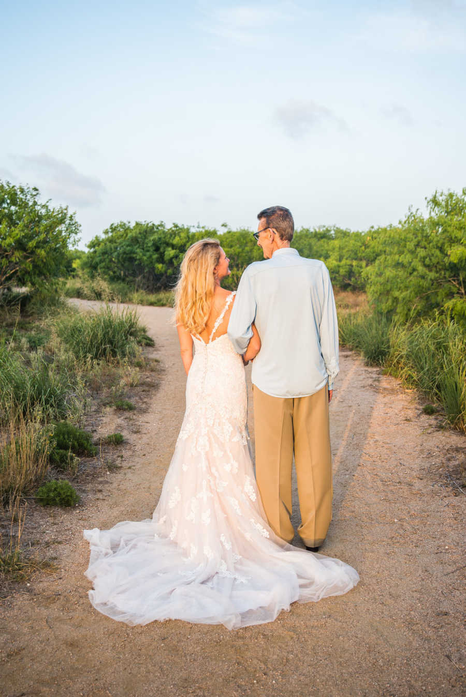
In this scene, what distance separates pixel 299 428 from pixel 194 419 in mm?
761

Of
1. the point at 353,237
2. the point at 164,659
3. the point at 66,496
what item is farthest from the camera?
the point at 353,237

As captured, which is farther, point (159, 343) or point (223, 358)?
point (159, 343)

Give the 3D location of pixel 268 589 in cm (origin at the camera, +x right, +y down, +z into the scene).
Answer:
(21, 144, 330)

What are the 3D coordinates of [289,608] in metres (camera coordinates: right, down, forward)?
(0.32, 1.51, 3.20)

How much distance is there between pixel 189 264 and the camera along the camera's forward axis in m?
3.72

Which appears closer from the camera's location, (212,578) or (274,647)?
(274,647)

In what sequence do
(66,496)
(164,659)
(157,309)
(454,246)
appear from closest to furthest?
1. (164,659)
2. (66,496)
3. (454,246)
4. (157,309)

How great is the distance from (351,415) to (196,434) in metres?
4.32

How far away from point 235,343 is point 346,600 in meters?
1.73

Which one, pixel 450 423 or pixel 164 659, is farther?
pixel 450 423

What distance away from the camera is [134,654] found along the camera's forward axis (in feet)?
9.51

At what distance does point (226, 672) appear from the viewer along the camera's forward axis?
9.03 ft

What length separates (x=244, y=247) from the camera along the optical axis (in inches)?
920

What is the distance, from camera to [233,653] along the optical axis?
2.89 metres

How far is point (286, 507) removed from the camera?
3.85 metres

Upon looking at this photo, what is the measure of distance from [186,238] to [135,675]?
22398mm

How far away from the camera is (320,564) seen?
11.5 feet

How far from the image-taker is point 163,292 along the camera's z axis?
75.1 feet

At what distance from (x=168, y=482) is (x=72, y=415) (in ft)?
10.6

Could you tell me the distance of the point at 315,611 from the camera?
3.26m

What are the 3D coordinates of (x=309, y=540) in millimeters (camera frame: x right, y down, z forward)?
(536, 1338, 3861)

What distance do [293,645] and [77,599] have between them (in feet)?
4.52
